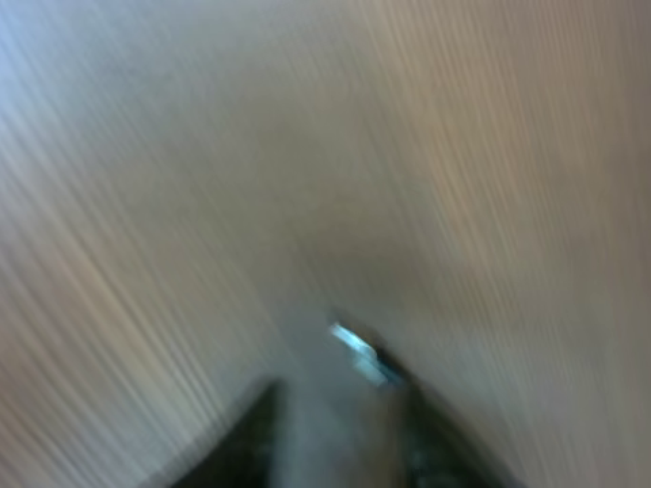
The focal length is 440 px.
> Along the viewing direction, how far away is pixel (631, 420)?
About 24.7 centimetres.
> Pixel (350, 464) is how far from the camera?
Maybe 23.3 centimetres.
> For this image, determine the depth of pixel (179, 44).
Its depth is about 15.6 centimetres.
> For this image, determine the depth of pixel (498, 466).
24.7 centimetres.
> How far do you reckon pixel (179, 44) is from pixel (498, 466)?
Just about 26.6 centimetres.
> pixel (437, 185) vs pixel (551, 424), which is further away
Pixel (551, 424), I'd say.
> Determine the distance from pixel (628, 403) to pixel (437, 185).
They're about 18.1 centimetres apart.
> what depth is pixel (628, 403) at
That's 24.2 centimetres.
